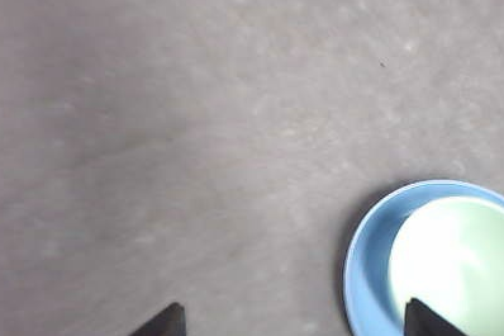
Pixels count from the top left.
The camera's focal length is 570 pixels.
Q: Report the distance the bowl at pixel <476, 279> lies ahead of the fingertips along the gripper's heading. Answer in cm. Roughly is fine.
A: That'd be 32 cm.
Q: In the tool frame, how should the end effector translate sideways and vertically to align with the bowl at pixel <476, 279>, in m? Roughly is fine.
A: Move the gripper 0.15 m right and 0.18 m down.
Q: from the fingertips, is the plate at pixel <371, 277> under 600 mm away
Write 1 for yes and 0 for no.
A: 1
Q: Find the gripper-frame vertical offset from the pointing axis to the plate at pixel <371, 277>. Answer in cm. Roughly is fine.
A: It's 17 cm down in the gripper's frame.
